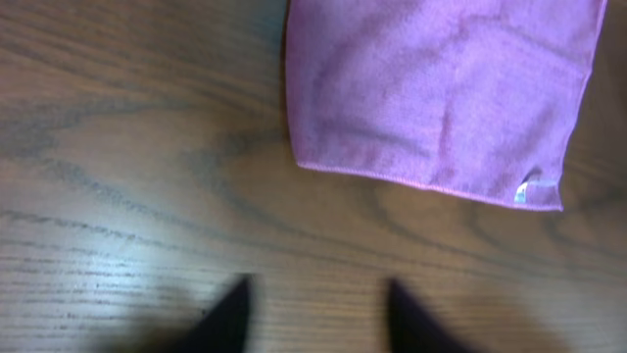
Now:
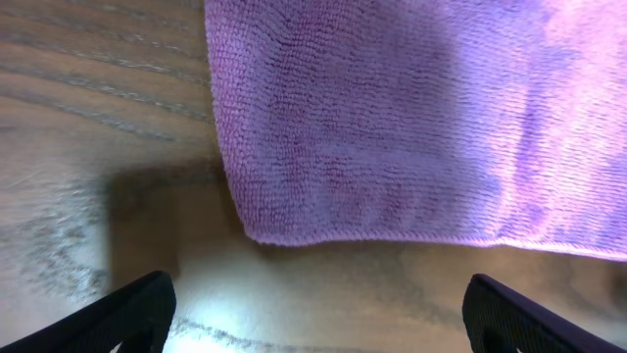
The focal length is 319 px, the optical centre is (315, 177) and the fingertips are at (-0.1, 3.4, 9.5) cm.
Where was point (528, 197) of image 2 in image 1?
[446, 163]
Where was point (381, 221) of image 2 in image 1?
[364, 165]
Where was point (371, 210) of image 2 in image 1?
[359, 158]
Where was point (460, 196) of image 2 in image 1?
[407, 157]
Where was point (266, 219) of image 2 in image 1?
[309, 155]
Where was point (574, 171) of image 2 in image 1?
[474, 152]
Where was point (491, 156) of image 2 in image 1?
[425, 138]
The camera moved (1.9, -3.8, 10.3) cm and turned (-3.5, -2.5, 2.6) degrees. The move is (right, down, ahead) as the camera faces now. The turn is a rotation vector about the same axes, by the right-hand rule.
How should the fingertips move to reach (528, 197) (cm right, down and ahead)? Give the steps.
Match in image 1: (446, 163)
Lens distortion: small
Corrected for the turn = (446, 163) rotated by (3.5, 2.5, -2.6) degrees = (462, 137)
Shift in x = 462 - 528 = -66 px
Pixels from centre = 462 - 315 = 147 px
Depth = (focal length * move right - pixels from centre * move ahead) / shift = (319 * 1.9 - 147 * 10.3) / (-66) = (606.1 - 1514.1) / (-66) = -908 / (-66) = 13.8 cm
Right of the camera = (x - centre x) * depth / focal length = (528 - 315) * 13.8 / 319 = 9.2 cm
Down from the camera = (y - centre y) * depth / focal length = (197 - 177) * 13.8 / 319 = 0.9 cm
From the fingertips = (right, down, depth) - fingertips = (9.2, 0.9, 13.8) - (-0.1, 3.4, 9.5) = (9.3, -2.5, 4.3) cm
If I closed now, would that point be between the fingertips? no
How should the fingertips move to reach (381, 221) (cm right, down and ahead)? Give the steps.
Match in image 1: (364, 165)
Lens distortion: small
Corrected for the turn = (364, 165) rotated by (3.5, 2.5, -2.6) degrees = (378, 143)
Shift in y = 143 - 221 = -78 px
Pixels from centre = 143 - 177 = -34 px
Depth = (focal length * move down - pixels from centre * move ahead) / shift = (319 * (-3.8) - (-34) * 10.3) / (-78) = (-1212.2 - (-350.2)) / (-78) = -862 / (-78) = 11.1 cm
Right of the camera = (x - centre x) * depth / focal length = (381 - 315) * 11.1 / 319 = 2.3 cm
Down from the camera = (y - centre y) * depth / focal length = (221 - 177) * 11.1 / 319 = 1.5 cm
From the fingertips = (right, down, depth) - fingertips = (2.3, 1.5, 11.1) - (-0.1, 3.4, 9.5) = (2.4, -1.9, 1.6) cm
If I closed now, would that point be between the fingertips? no
